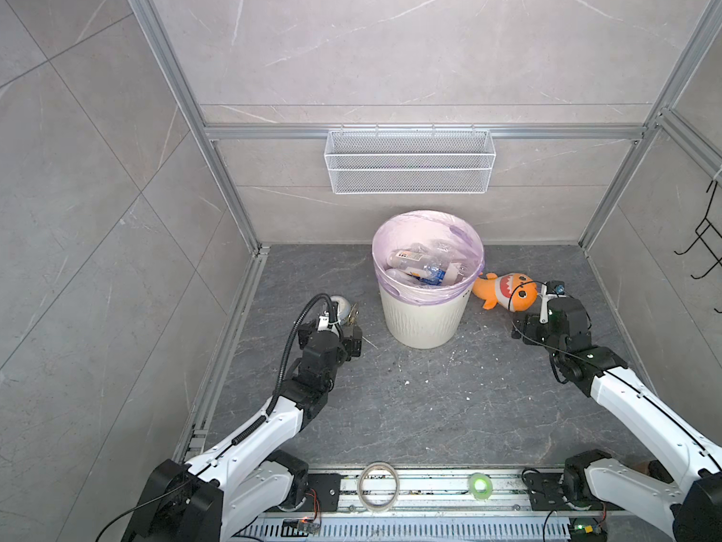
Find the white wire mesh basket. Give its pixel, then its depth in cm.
(374, 165), 95.2 cm
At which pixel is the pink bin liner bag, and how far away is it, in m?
(421, 258), 0.849 m
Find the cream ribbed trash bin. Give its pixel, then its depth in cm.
(413, 324), 86.4 cm
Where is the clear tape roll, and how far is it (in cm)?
(378, 488), 77.0 cm
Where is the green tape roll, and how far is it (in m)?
(480, 486), 0.767 m
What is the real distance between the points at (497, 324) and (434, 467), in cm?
42.5
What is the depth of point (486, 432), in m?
0.835
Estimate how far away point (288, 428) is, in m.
0.567
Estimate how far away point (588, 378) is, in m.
0.575
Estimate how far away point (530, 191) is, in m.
1.096
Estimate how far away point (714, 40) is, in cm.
75.7
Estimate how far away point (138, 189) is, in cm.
72.9
